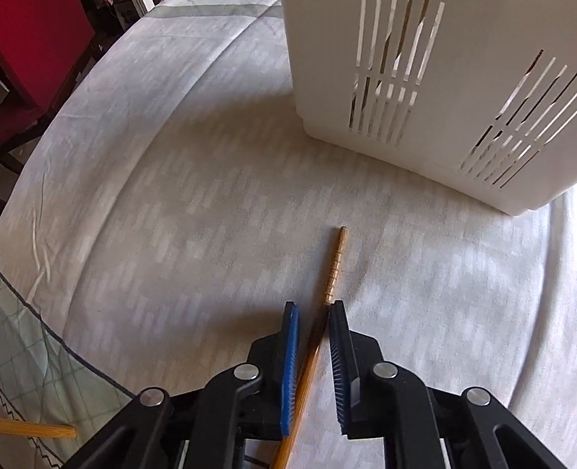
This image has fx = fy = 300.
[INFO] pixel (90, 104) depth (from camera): 0.195 metres.
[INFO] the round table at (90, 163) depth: 0.173 metres.
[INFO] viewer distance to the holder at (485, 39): 0.059 metres.
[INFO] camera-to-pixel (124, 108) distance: 0.186 metres.
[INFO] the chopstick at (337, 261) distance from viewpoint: 0.133 metres.
